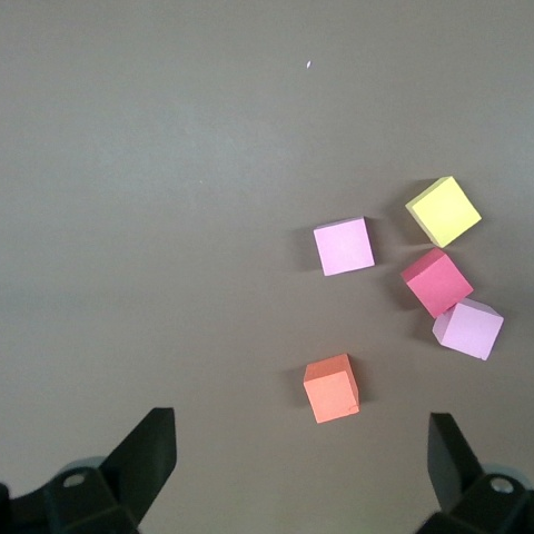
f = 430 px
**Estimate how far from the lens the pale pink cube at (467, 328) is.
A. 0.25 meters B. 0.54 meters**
B

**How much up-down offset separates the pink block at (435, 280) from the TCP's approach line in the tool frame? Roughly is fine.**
Up 0.02 meters

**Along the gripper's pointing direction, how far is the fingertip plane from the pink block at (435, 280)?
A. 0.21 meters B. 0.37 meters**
B

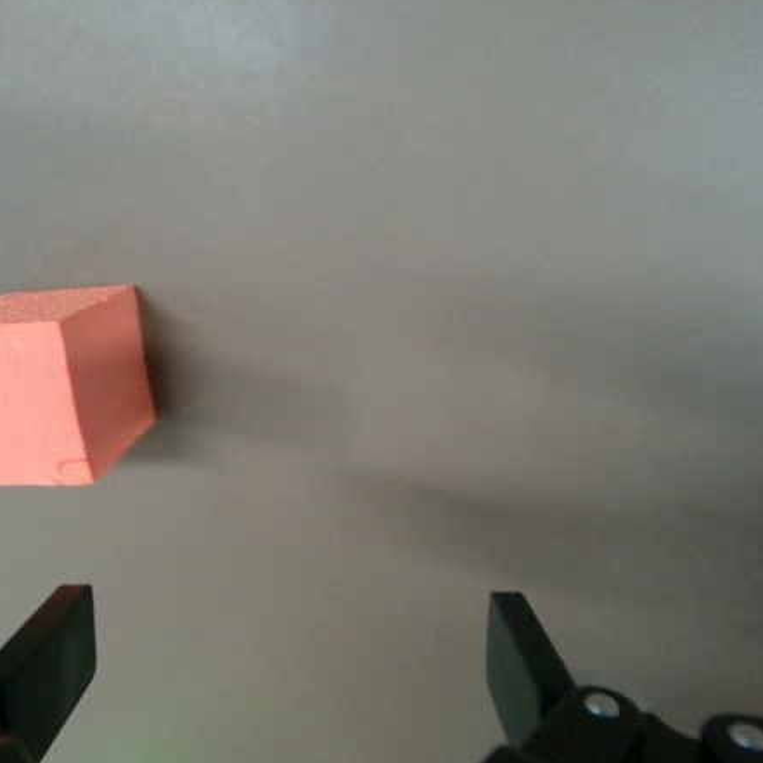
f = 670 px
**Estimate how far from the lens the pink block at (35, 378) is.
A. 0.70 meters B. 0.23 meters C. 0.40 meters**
B

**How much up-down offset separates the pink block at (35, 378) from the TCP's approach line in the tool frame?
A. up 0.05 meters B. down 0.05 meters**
A

